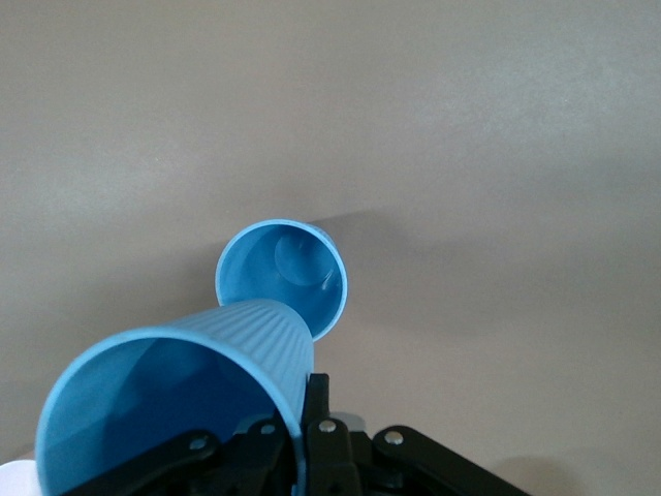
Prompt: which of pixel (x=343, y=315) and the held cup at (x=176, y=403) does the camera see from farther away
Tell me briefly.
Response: Pixel (x=343, y=315), it's more distant.

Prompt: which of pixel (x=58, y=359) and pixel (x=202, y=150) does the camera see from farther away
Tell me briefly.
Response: Pixel (x=58, y=359), it's more distant.

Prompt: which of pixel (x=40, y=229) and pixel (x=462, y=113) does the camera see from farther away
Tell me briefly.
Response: Pixel (x=40, y=229), it's more distant.

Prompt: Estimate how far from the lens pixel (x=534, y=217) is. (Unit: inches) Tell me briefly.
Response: The camera is 13 inches from pixel (x=534, y=217).

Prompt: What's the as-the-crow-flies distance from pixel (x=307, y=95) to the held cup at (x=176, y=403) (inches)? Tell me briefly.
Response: Around 10 inches.

